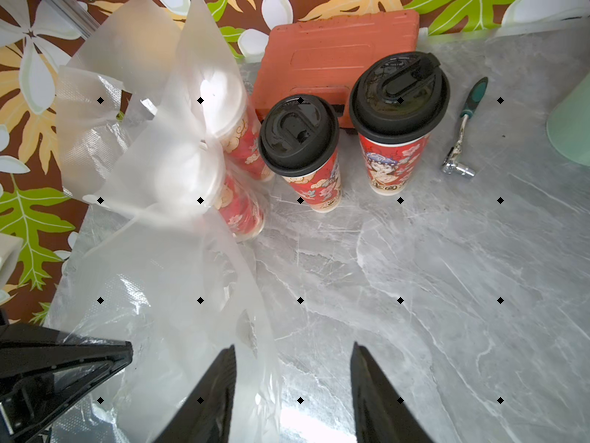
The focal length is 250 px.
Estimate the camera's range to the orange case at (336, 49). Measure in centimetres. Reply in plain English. From the look of it, the orange case at (336, 49) is 42.5 centimetres from the camera.
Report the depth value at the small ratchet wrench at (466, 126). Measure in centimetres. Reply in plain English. The small ratchet wrench at (466, 126) lies at roughly 38.7 centimetres from the camera.
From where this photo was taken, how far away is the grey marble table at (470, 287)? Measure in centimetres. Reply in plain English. Seen from the camera, the grey marble table at (470, 287) lies at a depth of 33.1 centimetres.
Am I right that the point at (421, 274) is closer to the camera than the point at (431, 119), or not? no
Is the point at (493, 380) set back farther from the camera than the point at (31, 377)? yes
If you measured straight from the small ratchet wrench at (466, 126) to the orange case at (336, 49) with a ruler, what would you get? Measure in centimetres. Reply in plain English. The segment joining the small ratchet wrench at (466, 126) and the orange case at (336, 49) has a length of 23.8 centimetres.
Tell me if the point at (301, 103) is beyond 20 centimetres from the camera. yes
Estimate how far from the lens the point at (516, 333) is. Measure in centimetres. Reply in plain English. In camera coordinates, the point at (516, 333) has a depth of 30.6 centimetres.
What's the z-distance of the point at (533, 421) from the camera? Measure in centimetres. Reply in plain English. From the viewpoint of this photo, the point at (533, 421) is 28.2 centimetres away.
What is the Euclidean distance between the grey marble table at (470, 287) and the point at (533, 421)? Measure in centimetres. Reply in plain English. A string stretched from the grey marble table at (470, 287) to the point at (533, 421) would measure 13.8 centimetres.
